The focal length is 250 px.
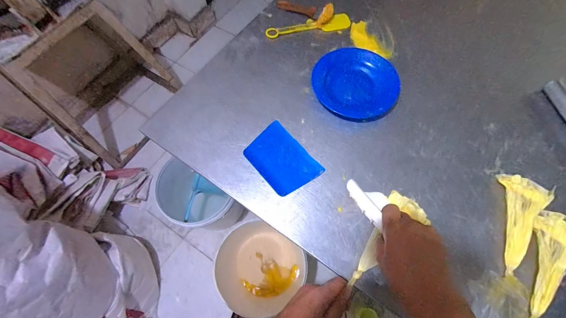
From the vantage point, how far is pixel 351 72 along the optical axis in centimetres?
49.6

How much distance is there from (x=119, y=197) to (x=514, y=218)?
1362 mm

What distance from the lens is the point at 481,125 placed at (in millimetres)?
470

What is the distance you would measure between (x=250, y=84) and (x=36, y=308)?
2.572 feet

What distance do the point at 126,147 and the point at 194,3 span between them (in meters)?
1.037

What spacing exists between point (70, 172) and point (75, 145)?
0.147 meters

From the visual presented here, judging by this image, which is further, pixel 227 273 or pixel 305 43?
pixel 227 273

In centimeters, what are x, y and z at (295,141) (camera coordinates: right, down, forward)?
(2.4, -3.3, 46.4)

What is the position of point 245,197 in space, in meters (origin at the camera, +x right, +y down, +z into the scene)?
(-0.062, 0.064, 0.416)

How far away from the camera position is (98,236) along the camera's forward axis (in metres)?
0.953

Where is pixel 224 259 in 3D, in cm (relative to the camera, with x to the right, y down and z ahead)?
(-26.0, 44.6, 111.0)

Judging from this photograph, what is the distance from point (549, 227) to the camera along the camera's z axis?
15.21 inches

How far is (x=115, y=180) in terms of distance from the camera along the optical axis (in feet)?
3.790

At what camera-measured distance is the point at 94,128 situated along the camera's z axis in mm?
1403

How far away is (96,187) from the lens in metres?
1.098

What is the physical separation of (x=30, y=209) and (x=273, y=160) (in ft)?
3.491

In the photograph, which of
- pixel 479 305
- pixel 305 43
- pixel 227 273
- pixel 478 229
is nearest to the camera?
pixel 479 305

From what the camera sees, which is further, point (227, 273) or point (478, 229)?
point (227, 273)

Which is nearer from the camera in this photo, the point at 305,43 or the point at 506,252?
the point at 506,252

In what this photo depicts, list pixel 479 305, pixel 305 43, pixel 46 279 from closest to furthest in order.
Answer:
pixel 479 305, pixel 305 43, pixel 46 279

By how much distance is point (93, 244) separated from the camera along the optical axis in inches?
31.14

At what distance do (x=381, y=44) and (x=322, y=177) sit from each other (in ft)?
1.109

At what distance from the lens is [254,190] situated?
0.422 meters
